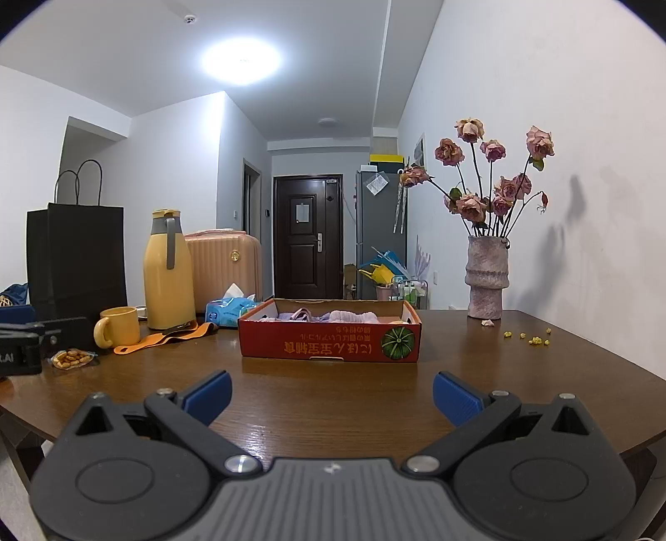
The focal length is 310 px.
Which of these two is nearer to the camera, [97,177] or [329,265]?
[97,177]

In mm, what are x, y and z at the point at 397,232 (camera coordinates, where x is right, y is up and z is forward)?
(704, 751, 3325)

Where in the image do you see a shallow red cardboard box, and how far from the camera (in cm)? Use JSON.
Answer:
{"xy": [329, 343], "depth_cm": 53.2}

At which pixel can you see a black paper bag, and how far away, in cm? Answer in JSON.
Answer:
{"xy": [77, 258], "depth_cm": 49.6}

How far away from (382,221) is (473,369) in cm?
301.8

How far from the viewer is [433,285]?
2.23 m

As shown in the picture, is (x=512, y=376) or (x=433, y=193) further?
(x=433, y=193)

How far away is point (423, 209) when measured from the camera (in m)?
2.49

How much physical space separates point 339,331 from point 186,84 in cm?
336.0

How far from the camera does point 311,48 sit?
2051mm

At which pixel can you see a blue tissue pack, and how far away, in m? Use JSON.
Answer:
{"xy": [229, 310], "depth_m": 0.743}

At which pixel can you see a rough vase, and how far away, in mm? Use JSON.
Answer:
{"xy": [487, 277], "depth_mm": 793}

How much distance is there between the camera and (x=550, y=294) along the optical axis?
769 millimetres

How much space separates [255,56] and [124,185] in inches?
83.93

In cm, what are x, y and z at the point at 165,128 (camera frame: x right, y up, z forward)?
(-193.7, 198.3, 277.9)

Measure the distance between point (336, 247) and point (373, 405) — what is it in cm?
486.1

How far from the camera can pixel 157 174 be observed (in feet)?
9.40

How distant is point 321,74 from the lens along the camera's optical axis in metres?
2.53

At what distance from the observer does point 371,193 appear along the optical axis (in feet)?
10.75

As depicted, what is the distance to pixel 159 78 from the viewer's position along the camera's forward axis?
7.007ft

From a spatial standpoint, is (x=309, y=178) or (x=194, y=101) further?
(x=309, y=178)

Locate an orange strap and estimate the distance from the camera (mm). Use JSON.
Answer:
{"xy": [167, 337], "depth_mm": 627}

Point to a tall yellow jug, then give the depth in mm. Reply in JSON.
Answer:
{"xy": [169, 273], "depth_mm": 698}
